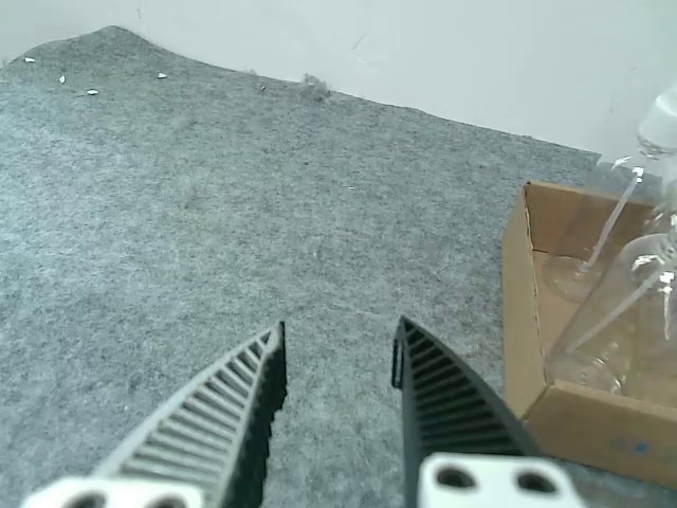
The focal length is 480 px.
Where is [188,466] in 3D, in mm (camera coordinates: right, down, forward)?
(-26, 36, 82)

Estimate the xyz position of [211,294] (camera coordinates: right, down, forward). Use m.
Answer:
(-0.083, 0.024, 0.310)

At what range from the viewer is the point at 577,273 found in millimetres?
351

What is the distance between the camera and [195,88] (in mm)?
508

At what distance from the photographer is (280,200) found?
386mm

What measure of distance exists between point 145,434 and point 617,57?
0.52 metres

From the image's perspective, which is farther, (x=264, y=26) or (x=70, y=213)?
(x=264, y=26)

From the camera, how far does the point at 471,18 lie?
474mm

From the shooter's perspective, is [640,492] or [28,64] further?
[28,64]

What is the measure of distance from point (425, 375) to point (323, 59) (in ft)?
1.71

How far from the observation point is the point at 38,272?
0.31m

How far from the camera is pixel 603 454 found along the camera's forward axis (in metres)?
0.24

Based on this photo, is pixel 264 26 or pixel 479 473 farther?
pixel 264 26

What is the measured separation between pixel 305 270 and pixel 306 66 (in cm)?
33.6

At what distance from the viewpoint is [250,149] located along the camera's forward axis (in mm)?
436

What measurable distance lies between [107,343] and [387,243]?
199mm

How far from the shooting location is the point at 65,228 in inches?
13.59
